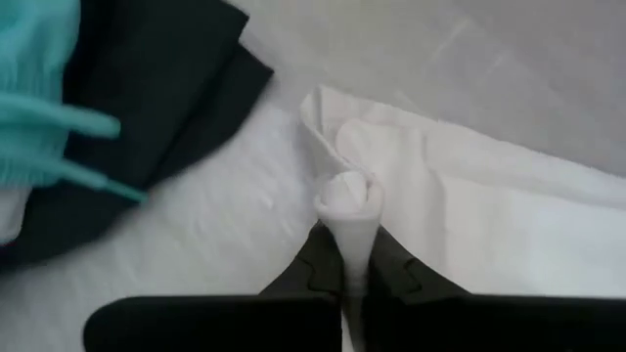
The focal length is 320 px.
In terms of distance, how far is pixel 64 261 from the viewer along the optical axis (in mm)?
151

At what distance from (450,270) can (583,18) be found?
0.18 meters

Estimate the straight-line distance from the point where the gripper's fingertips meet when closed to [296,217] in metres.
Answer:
0.06

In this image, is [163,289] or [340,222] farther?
[163,289]

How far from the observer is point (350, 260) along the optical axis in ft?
0.29

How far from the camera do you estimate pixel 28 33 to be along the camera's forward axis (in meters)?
0.12

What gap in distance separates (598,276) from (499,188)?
63mm

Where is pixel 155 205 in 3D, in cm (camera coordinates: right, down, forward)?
(-8.1, 1.4, 15.9)

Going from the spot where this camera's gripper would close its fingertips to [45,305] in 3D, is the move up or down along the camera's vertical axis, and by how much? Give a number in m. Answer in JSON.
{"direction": "down", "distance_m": 0.041}

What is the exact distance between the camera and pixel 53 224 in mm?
148

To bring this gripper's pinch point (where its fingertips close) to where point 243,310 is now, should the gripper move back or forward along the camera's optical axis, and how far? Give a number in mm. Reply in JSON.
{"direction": "back", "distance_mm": 74}

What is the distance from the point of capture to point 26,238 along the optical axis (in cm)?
14.6

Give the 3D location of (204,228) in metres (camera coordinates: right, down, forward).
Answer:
(-0.055, 0.025, 0.159)

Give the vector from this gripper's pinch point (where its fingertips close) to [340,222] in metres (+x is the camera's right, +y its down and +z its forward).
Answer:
(-0.003, -0.005, -0.014)

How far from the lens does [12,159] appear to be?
12.7cm

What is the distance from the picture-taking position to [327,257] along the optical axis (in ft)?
0.24

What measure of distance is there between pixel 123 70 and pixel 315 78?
0.10m

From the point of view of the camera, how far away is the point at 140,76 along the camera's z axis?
0.16m

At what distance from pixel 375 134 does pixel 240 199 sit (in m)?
0.08

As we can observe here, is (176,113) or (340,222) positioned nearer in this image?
(340,222)

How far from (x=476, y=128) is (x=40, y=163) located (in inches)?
8.43

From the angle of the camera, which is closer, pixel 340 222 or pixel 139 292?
pixel 340 222

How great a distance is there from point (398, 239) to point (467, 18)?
0.14 m

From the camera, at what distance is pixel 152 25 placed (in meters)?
0.17

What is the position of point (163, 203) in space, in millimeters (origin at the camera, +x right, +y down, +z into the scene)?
(-77, 13, 160)
